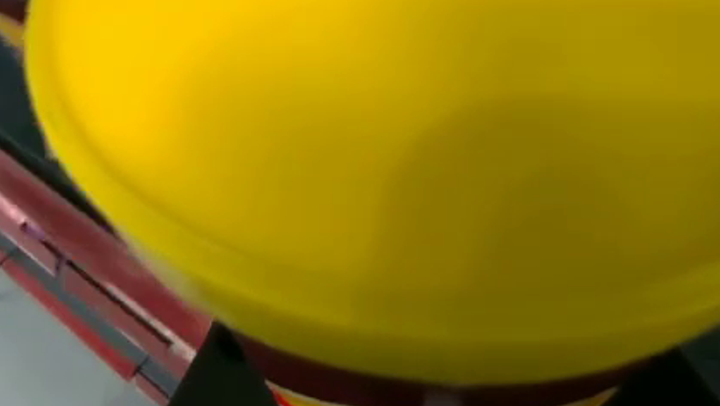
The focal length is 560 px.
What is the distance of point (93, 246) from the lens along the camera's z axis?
370mm

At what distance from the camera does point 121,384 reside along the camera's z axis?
119.6 cm

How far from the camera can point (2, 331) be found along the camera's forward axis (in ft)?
4.198

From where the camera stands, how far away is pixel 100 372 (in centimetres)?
121.2

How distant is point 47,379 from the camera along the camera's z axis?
1.218 meters

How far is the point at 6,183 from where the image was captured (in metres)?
0.405

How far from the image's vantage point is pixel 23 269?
1.314 m
